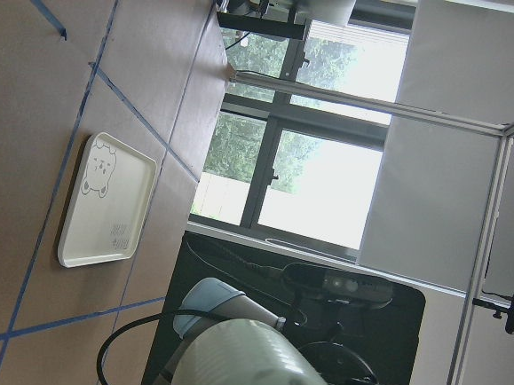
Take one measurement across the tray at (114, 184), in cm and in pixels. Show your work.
Real size ~ 22.2 cm
Opposite edges: (93, 263), (125, 144)
Size in pixels = sqrt((125 - 93)**2 + (263 - 144)**2) = 123 px
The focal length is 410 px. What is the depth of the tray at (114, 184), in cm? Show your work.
Distance from the camera = focal length * real size / size in pixels = 410 * 22.2 / 123 = 74.0 cm
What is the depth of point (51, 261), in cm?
61.5
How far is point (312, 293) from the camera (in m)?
0.36
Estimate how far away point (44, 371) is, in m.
0.68
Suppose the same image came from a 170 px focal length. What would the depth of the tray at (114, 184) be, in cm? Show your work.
Distance from the camera = focal length * real size / size in pixels = 170 * 22.2 / 123 = 30.7 cm
